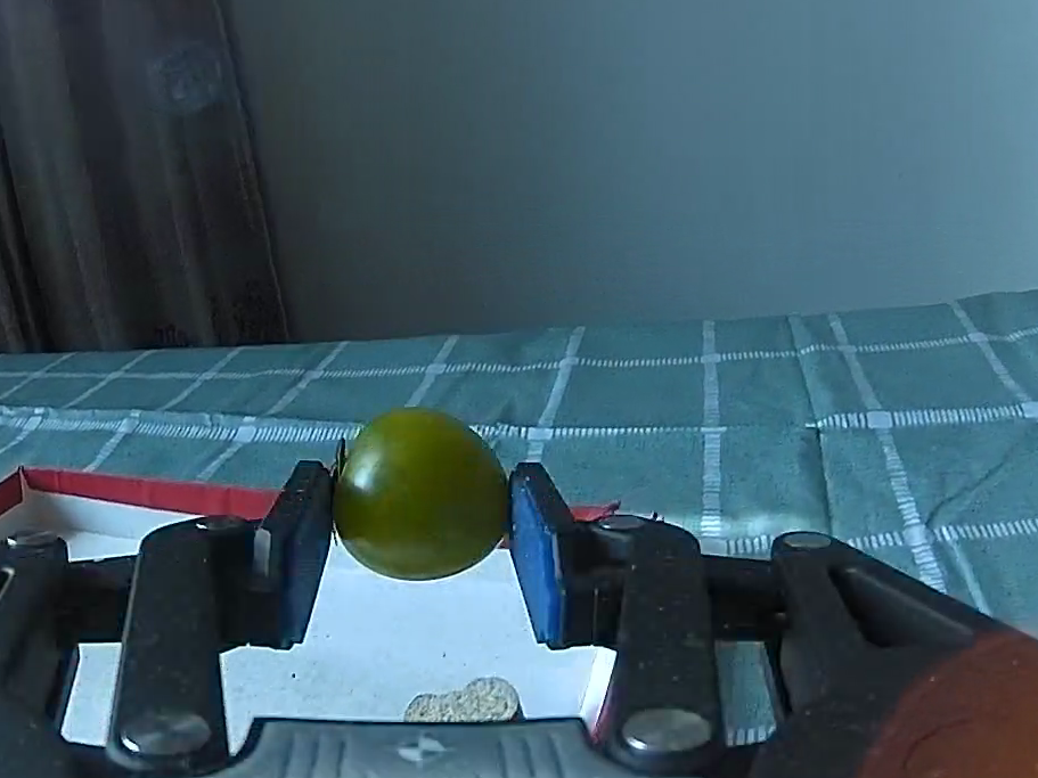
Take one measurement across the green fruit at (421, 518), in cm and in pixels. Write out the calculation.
Actual span ≈ 2.8 cm
Endpoints: (421, 409), (421, 579)
Span in the image = 579 − 409 = 170 px
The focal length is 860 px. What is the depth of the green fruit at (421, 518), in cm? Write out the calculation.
Distance from the camera = focal length × actual span / span in the image = 860 × 2.8 / 170 = 14.2 cm
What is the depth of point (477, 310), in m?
1.261
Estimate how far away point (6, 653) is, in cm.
6.6
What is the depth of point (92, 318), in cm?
108.9
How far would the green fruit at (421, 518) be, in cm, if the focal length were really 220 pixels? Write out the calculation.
Distance from the camera = focal length × actual span / span in the image = 220 × 2.8 / 170 = 3.6 cm
